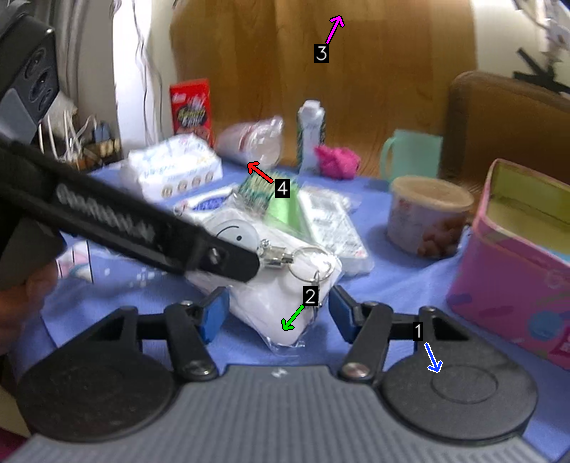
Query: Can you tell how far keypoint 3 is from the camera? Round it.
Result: roughly 39 cm
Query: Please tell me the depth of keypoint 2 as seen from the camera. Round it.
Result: roughly 12 cm
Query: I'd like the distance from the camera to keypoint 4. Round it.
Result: roughly 48 cm
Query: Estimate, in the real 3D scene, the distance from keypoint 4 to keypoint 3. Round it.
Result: roughly 36 cm
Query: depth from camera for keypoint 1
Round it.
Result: roughly 5 cm
